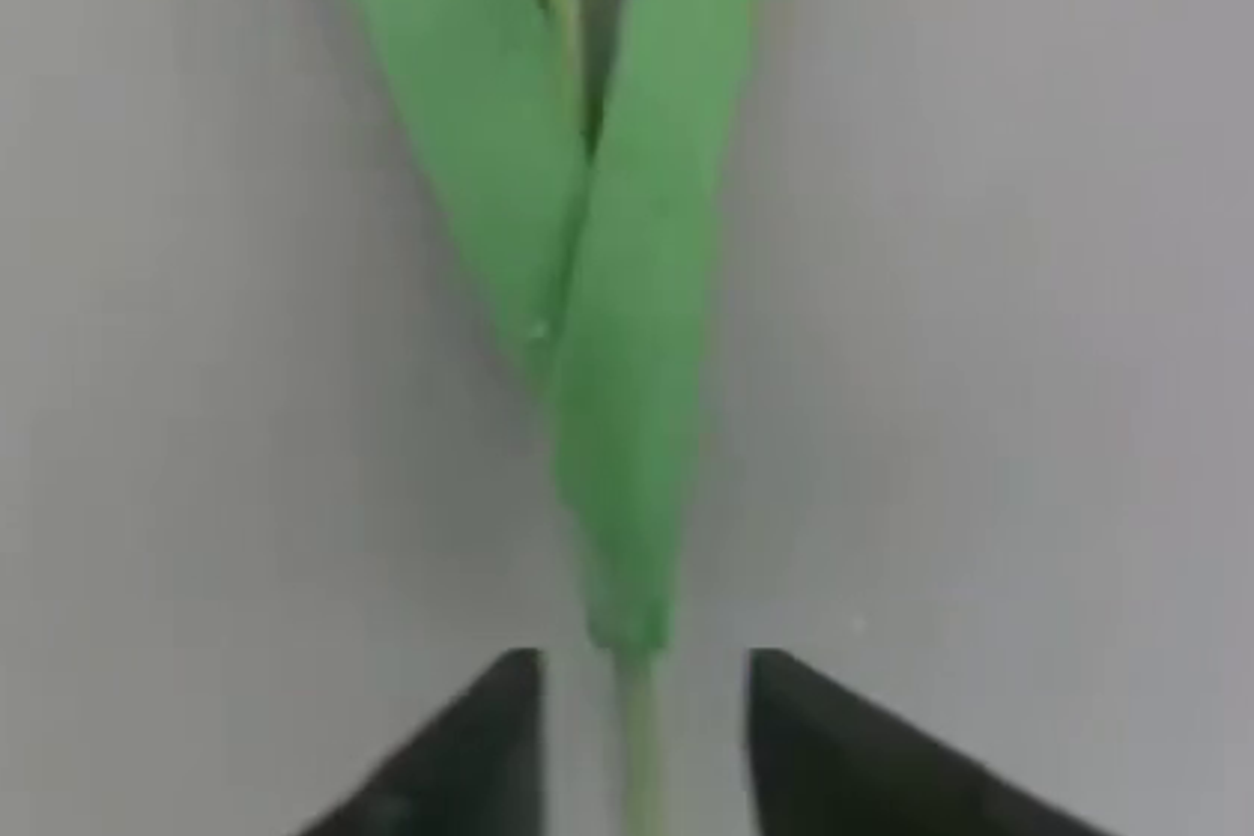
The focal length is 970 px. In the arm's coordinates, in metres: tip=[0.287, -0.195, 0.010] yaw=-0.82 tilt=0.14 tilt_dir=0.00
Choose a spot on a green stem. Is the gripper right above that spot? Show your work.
Green stem: at (646, 813)
Where the gripper would land: (642, 658)
Gap right in the image: about 0.002 m
Gap up in the image: about -0.023 m
Image right, in the arm's axes = (cos(yaw), sin(yaw)) = (cos(-0.82), sin(-0.82)) = (0.682, -0.731)
Image up, in the arm's axes = (-sin(yaw), cos(yaw)) = (0.731, 0.682)
Move = gap right * image right + gap up * image up = 0.002 * (0.682, -0.731) + (-0.023) * (0.731, 0.682) = (-0.015, -0.017) m
Target = tip + move = (0.287, -0.195) + (-0.015, -0.017) = (0.272, -0.212) m
Distance to move = sqrt((-0.015)^2 + (-0.017)^2) = 0.023 m
Lined up (within 0.02 m)? 0.023 >= 0.02, so no
